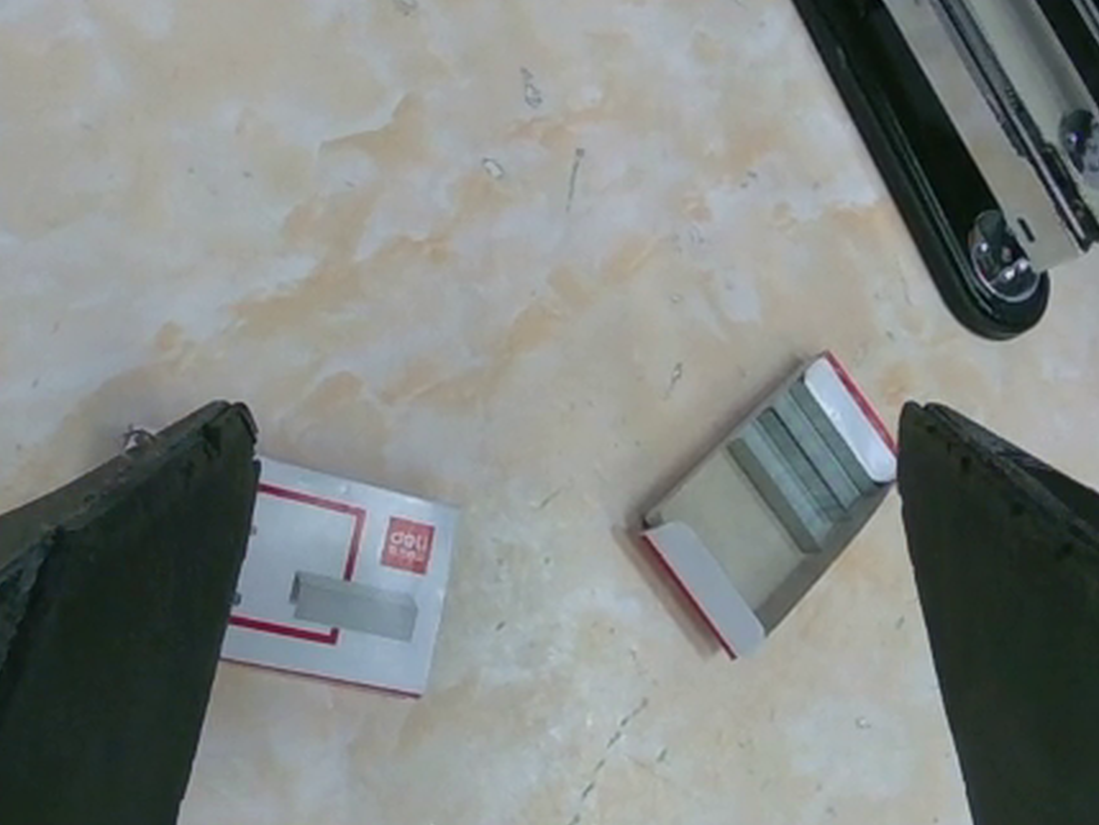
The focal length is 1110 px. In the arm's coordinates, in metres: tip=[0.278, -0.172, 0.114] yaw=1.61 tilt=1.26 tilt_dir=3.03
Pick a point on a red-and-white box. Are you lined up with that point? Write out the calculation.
Red-and-white box: pixel (349, 547)
Spot straight below the gripper: (395, 524)
Offset right in the image: about -0.009 m
Offset up in the image: about -0.006 m
Image right, in the arm's axes = (cos(yaw), sin(yaw)) = (cos(1.61), sin(1.61)) = (-0.039, 0.999)
Image up, in the arm's axes = (-sin(yaw), cos(yaw)) = (-0.999, -0.039)
Move = offset right * image right + offset up * image up = -0.009 * (-0.039, 0.999) + (-0.006) * (-0.999, -0.039) = (0.006, -0.009) m
Goal = tip + move = (0.278, -0.172) + (0.006, -0.009) = (0.284, -0.181) m
Length of the move = sqrt(0.006^2 + (-0.009)^2) = 0.011 m
Lined up (within 0.02 m)? 0.011 < 0.02, so yes
